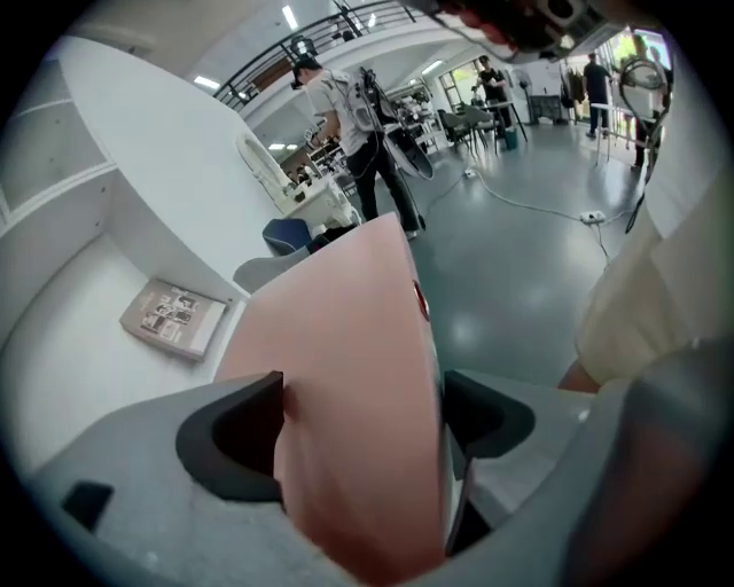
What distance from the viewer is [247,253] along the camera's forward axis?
795mm

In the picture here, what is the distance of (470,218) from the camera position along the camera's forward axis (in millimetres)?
1418

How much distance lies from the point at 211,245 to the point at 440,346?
1.223 m

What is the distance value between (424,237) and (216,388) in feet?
5.436

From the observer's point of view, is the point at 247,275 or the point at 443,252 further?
the point at 443,252

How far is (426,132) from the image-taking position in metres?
3.178

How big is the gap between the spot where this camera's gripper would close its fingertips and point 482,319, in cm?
99.3

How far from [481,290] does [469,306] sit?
140 millimetres

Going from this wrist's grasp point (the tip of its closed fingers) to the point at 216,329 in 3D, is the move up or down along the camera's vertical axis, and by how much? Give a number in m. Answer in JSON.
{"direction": "down", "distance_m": 0.057}

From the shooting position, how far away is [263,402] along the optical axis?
6.6 cm

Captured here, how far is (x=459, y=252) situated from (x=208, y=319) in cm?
147.2

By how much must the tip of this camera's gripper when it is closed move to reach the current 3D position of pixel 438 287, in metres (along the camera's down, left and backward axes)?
(-0.063, -0.478, -1.012)

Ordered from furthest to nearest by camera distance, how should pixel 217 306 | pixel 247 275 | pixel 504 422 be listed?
pixel 247 275
pixel 217 306
pixel 504 422

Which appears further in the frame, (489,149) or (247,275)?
(489,149)

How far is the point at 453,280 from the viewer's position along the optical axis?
1.103 m

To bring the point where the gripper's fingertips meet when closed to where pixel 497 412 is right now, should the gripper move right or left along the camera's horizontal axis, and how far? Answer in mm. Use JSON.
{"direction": "right", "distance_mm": 38}

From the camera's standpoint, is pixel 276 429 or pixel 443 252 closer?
pixel 276 429

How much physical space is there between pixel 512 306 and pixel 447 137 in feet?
14.722

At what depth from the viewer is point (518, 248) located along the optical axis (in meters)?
1.006

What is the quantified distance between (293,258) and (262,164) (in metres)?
1.318

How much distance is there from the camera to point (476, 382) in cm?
6.4

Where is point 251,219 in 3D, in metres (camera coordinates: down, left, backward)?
(-0.432, 0.718, -0.927)

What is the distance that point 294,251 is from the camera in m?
0.968

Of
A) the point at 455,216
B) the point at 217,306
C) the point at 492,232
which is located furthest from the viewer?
the point at 455,216

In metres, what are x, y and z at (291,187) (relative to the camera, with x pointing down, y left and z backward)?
(-0.953, 0.703, -1.422)

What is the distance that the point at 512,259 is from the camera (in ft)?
3.230

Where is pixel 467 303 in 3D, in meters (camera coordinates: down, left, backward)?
(0.089, -0.608, -0.962)
